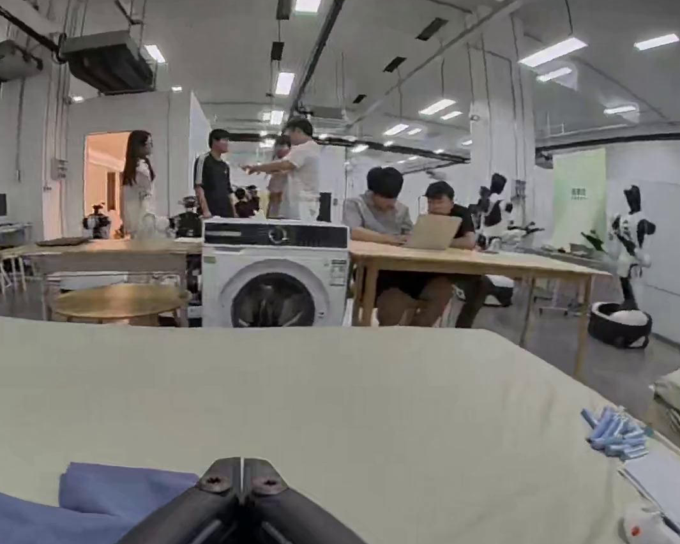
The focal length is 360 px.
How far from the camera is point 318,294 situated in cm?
147.8

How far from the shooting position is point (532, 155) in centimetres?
624.1

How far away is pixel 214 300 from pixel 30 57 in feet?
18.957

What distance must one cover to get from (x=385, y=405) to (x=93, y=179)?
705.3 centimetres

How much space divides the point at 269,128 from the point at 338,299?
745.8 centimetres

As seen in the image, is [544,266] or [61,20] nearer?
[544,266]

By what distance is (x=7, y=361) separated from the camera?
504 millimetres

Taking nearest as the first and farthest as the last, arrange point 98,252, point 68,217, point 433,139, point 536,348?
point 98,252
point 536,348
point 68,217
point 433,139

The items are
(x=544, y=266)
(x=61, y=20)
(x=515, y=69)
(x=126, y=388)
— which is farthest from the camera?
(x=515, y=69)

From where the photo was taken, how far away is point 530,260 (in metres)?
2.102

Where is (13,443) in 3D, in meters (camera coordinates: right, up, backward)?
(-0.415, -0.227, -0.301)

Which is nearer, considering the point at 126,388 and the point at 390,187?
the point at 126,388

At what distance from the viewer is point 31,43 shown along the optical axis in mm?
3530

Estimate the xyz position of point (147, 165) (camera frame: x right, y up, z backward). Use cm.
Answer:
(-155.9, 94.2, -267.1)

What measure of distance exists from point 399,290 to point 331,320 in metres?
0.689

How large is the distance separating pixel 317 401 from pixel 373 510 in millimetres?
258

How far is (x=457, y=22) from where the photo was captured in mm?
6236

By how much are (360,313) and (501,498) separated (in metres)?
1.246

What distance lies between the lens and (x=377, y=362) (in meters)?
0.799

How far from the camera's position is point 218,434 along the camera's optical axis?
45.0 centimetres

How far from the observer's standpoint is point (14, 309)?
95.24 inches

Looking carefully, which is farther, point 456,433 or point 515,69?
point 515,69

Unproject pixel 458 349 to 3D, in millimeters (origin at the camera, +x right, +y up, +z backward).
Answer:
(322, -196, -934)
